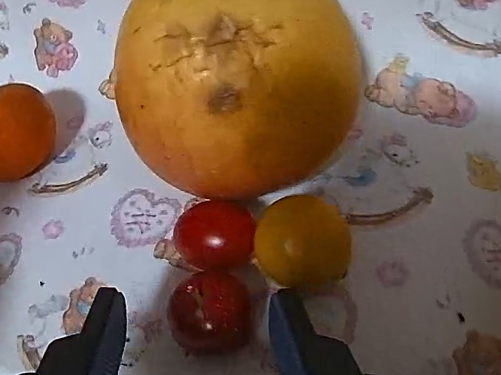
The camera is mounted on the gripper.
[request] If the photo were rotated 180 degrees, would the tangerine at column 9, row 122 be to the right or left of the red cherry tomato at column 210, row 305?
[reply] right
[request] To move the view from the red cherry tomato at column 210, row 305 over to the tangerine at column 9, row 122, should the frame pan right or left?
[reply] left
[request] Is it a mistake to think the tangerine at column 9, row 122 is smaller in real life than the red cherry tomato at column 210, row 305?
[reply] yes
[request] Moving the tangerine at column 9, row 122 and the yellow tomato at column 300, row 239 only sideways so that one eclipses the other as seen from the camera, which gets eclipsed, the tangerine at column 9, row 122 or the yellow tomato at column 300, row 239?
[reply] the tangerine
[request] A robot ignoring depth compares the image sizes of the yellow tomato at column 300, row 239 and the tangerine at column 9, row 122. Would it overestimate or underestimate the true size of the yellow tomato at column 300, row 239 relative to the tangerine at column 9, row 122?
[reply] overestimate
[request] Treating the picture as a map oriented with south at the top, which is further south: the yellow tomato at column 300, row 239 or the tangerine at column 9, row 122?
[reply] the tangerine
